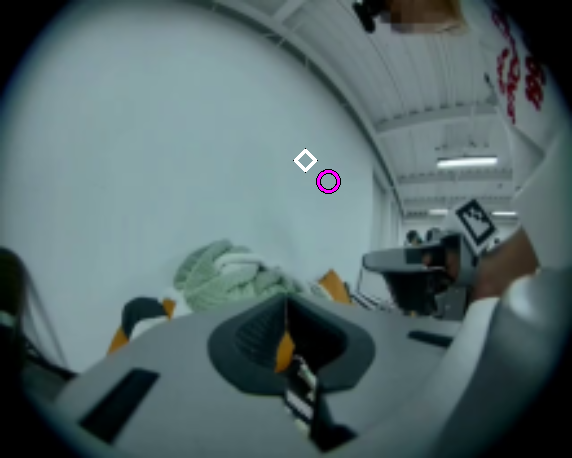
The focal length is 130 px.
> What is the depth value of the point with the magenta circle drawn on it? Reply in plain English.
Relative to the camera, the point with the magenta circle drawn on it sits at a depth of 42.9 inches.
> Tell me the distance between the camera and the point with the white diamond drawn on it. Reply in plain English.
The distance between the camera and the point with the white diamond drawn on it comes out to 35.7 inches.
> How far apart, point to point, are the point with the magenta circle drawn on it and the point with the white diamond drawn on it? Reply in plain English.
Between the point with the magenta circle drawn on it and the point with the white diamond drawn on it, the distance is 11.8 inches.
